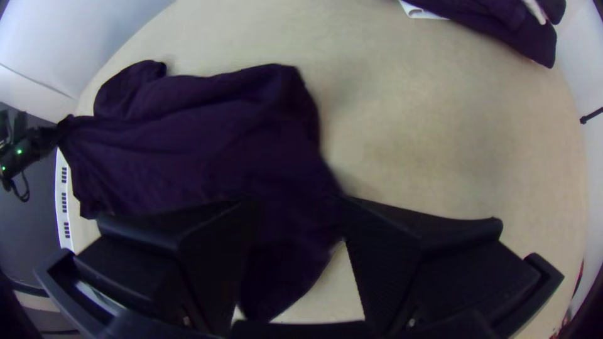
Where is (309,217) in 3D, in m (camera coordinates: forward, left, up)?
(0.156, -0.006, -0.055)

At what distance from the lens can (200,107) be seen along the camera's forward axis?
7.75 inches

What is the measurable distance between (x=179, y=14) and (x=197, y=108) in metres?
0.267

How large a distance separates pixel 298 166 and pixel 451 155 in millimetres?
128

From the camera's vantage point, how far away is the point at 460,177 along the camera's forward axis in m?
0.141

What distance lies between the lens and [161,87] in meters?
0.207

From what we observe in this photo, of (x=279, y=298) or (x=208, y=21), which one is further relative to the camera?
(x=208, y=21)

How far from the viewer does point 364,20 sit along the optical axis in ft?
0.634

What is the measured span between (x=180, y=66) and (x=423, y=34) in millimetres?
310

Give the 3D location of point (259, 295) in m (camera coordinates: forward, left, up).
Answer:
(0.147, 0.036, -0.129)

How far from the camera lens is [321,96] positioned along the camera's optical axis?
0.189 m

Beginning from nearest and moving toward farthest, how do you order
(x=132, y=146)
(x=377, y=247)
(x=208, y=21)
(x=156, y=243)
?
(x=156, y=243), (x=377, y=247), (x=132, y=146), (x=208, y=21)

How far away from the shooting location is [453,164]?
145 mm

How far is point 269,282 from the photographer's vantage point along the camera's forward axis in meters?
0.148

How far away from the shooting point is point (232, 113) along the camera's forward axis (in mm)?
186

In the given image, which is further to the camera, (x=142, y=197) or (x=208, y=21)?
(x=208, y=21)

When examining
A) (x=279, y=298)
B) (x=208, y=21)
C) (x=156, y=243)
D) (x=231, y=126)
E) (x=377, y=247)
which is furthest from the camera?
(x=208, y=21)

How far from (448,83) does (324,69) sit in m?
0.118

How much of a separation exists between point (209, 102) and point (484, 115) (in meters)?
0.262

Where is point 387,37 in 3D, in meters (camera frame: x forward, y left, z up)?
(0.183, -0.084, 0.105)

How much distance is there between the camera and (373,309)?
62 mm

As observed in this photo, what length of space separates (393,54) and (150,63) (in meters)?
0.324

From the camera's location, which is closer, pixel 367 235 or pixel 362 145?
pixel 367 235
